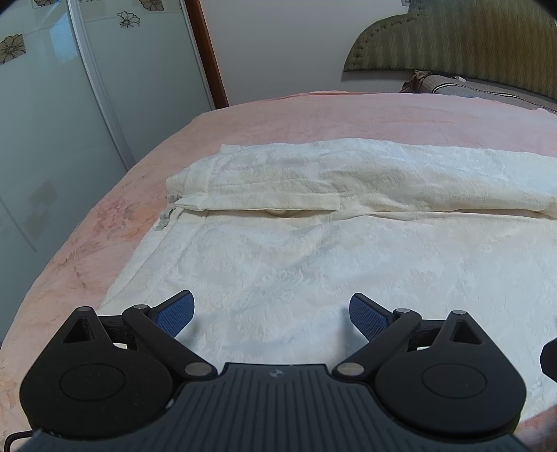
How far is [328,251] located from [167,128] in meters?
1.114

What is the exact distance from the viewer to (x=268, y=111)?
0.552m

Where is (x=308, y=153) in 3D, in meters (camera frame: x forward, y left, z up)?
(0.259, -0.035, 0.085)

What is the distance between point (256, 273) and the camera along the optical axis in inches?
8.07

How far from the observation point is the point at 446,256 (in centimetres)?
17.6

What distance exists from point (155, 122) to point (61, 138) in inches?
19.05

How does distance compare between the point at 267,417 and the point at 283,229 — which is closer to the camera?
the point at 267,417

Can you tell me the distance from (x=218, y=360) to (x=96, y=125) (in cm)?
88.6

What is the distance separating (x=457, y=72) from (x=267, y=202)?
4.821ft

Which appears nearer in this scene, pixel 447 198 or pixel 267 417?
pixel 267 417

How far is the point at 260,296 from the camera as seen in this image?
0.187 metres

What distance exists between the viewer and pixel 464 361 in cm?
5.5

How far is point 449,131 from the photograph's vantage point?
1.174ft

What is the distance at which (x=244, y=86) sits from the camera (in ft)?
4.527

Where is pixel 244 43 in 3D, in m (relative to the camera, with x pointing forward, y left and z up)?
(1.194, 0.177, 1.100)

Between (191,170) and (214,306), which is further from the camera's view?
(191,170)

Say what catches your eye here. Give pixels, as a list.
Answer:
- thick band [348,173]

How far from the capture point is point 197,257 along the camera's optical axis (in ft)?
0.758
